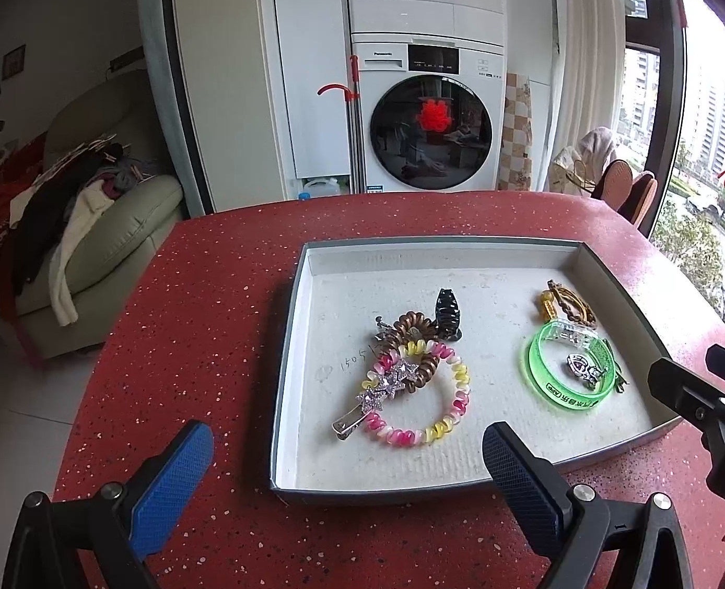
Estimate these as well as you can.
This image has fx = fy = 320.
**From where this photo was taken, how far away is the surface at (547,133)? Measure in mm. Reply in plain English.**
It's 1255 mm away.

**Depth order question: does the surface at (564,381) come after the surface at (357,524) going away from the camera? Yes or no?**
Yes

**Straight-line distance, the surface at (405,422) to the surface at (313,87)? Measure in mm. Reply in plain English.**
roughly 1244 mm

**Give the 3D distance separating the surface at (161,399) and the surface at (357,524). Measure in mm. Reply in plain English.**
Estimated: 169 mm.

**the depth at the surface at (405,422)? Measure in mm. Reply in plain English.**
Looks like 181 mm.

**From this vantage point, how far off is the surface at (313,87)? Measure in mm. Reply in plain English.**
About 1044 mm from the camera.

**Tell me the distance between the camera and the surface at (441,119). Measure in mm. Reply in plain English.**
I'd estimate 1105 mm.

